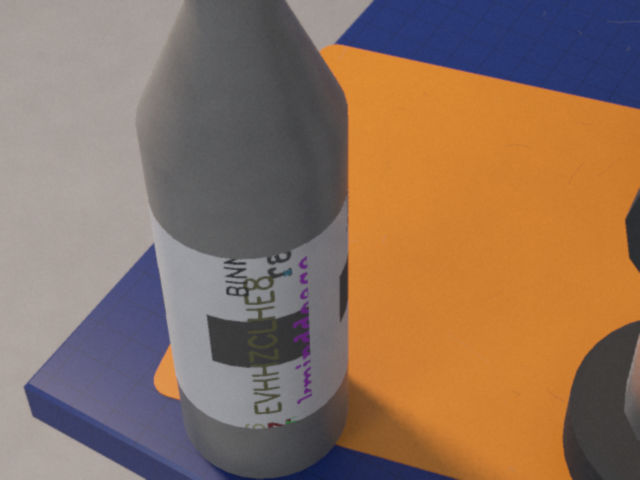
proximity winner pixel (155, 263) vs pixel (183, 254) - pixel (183, 254)
deeper object, pixel (223, 163) vs pixel (537, 257) - pixel (537, 257)
camera depth of pixel (285, 132) - 469 mm
lens-to-pixel (162, 380) distance - 649 mm
